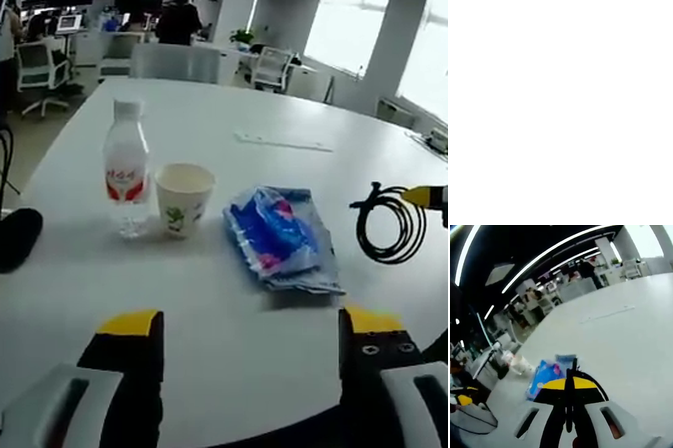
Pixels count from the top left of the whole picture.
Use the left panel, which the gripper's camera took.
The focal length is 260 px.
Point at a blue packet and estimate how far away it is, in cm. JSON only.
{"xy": [276, 236], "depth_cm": 32.9}
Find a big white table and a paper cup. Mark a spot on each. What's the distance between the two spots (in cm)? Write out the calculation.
Big white table: at (257, 336), depth ≈ 24.8 cm
Paper cup: at (183, 199), depth ≈ 28.8 cm
Difference in the image plane ≈ 16.8 cm
Depth difference = 28.8 - 24.8 = 4.0 cm
Total distance = √(difference in the image plane² + depth difference²) = √(16.8² + 4.0²) = 17.3 cm
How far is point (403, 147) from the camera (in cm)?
109.4
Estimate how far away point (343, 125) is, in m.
1.037
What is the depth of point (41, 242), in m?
0.252
